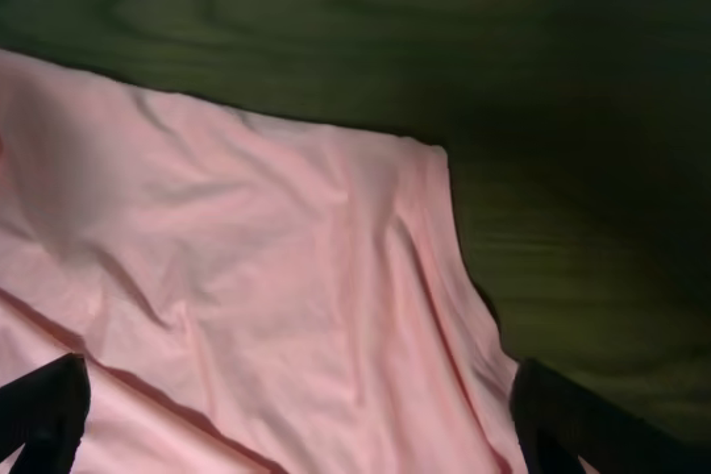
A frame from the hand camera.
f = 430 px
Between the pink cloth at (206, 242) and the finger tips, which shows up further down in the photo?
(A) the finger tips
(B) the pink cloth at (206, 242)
A

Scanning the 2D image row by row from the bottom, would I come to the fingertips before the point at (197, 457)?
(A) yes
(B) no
B

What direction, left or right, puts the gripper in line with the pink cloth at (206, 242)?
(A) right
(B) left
B

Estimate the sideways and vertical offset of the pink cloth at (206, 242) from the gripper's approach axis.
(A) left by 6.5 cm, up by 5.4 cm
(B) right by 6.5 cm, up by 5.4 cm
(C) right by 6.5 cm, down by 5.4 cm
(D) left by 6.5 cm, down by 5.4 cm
D

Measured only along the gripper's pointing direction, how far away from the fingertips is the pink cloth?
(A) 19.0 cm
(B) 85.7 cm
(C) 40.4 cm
A

